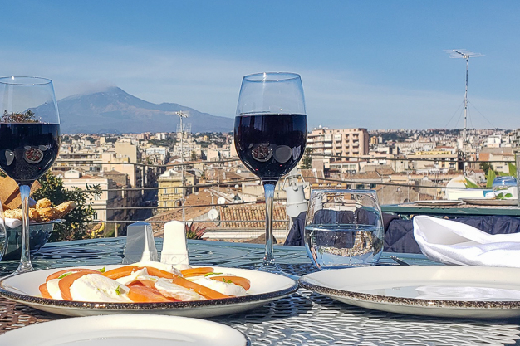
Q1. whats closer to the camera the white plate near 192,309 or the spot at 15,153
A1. The white plate near 192,309

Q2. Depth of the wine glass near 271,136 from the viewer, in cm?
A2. 103.6 centimetres

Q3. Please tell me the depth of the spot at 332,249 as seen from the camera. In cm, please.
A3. 96.7 centimetres

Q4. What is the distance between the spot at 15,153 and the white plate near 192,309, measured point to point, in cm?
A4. 44.8 centimetres

